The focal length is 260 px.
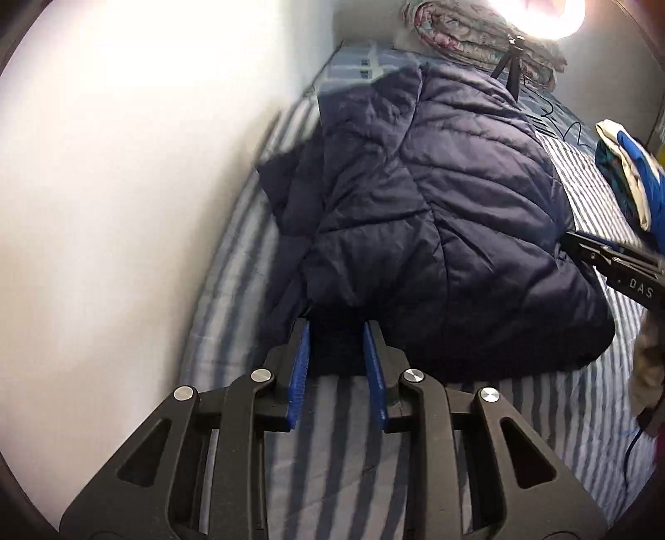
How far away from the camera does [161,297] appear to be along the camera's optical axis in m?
0.171

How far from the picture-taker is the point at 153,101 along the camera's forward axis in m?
0.124

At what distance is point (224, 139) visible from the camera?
0.235 metres

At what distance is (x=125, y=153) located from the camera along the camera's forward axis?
115 millimetres

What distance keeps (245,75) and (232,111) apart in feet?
0.199

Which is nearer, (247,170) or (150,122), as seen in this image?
(150,122)

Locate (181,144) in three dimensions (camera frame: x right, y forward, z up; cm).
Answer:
(-12.7, 17.1, 10.1)

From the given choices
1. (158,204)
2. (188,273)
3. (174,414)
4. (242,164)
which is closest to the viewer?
(174,414)

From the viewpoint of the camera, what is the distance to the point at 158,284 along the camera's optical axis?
168mm

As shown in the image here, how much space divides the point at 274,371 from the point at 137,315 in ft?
0.451

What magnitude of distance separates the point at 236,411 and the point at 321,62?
811 mm

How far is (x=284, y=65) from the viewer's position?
342 mm

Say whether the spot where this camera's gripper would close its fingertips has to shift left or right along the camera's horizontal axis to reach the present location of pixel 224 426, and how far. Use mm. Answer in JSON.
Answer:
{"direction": "left", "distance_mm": 29}

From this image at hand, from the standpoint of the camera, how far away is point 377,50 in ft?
2.410

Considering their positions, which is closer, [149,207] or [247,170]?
[149,207]

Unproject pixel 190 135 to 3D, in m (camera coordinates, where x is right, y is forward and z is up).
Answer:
(-0.125, 0.179, 0.113)

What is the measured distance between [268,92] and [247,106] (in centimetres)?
7.7

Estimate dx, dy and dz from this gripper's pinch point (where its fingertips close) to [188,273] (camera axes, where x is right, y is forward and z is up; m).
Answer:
(-0.130, 0.076, 0.026)

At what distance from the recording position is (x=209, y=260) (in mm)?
239

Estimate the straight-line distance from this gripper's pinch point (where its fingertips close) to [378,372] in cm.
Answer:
5.1

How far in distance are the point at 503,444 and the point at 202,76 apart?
0.996 ft

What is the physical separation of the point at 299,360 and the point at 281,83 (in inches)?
17.04

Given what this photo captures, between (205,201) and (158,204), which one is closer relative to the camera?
(158,204)

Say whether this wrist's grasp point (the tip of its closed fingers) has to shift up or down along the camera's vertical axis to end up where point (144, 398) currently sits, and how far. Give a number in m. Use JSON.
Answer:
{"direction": "down", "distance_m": 0.070}

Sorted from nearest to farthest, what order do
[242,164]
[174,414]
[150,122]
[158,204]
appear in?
[174,414]
[150,122]
[158,204]
[242,164]

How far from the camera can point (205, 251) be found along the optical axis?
9.03 inches

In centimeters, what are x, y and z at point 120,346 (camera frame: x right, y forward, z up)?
(-14.7, 12.5, -5.7)
